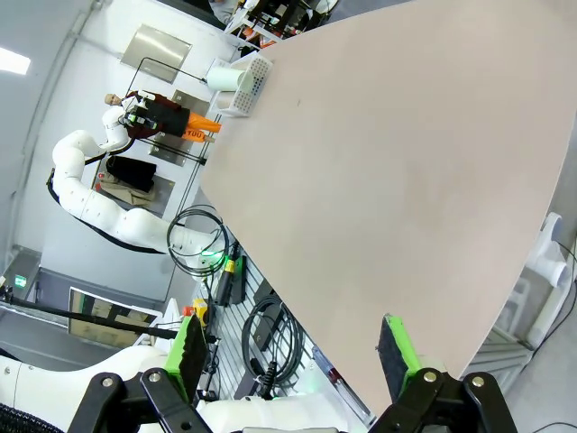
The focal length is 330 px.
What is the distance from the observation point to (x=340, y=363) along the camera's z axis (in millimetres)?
401

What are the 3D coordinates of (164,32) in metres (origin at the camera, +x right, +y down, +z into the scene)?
(-1.653, -2.556, 3.548)

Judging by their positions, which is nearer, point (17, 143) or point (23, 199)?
point (17, 143)

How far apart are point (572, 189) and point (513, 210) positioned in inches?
33.93

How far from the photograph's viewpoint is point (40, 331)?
2738 millimetres

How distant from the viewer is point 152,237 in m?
1.034

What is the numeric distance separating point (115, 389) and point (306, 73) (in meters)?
0.787

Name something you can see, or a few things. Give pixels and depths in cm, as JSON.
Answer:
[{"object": "basket", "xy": [254, 80], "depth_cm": 95.2}, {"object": "mint cup", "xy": [221, 76], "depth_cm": 95.9}]

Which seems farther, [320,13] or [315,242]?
[320,13]

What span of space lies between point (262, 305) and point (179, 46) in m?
4.128

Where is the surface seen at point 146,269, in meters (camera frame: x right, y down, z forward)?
(-2.117, 0.619, 4.481)

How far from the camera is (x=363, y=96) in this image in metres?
0.524

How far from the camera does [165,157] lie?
165.00 inches

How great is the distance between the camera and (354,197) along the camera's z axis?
0.474 meters

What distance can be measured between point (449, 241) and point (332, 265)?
0.623 feet

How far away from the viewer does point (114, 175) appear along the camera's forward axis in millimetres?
3770

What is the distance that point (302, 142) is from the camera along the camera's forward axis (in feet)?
2.134

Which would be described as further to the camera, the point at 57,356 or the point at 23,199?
the point at 23,199
